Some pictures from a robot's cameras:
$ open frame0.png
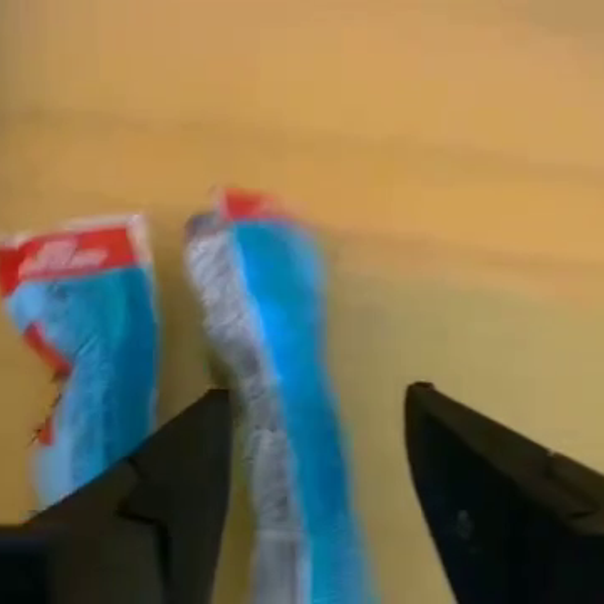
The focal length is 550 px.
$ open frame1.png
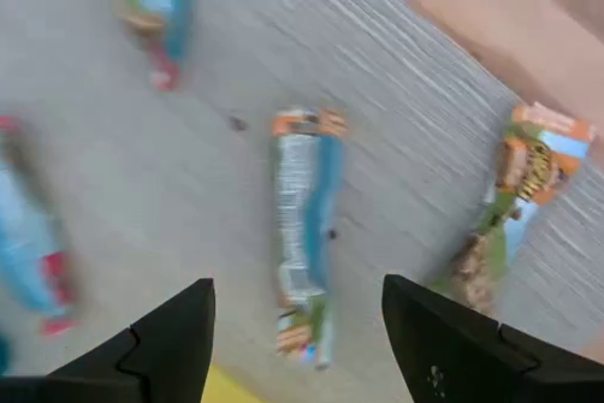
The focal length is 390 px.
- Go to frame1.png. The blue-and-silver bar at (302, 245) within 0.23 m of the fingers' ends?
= yes
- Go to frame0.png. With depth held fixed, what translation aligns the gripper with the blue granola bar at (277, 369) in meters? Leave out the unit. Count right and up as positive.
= (-0.007, +0.006)
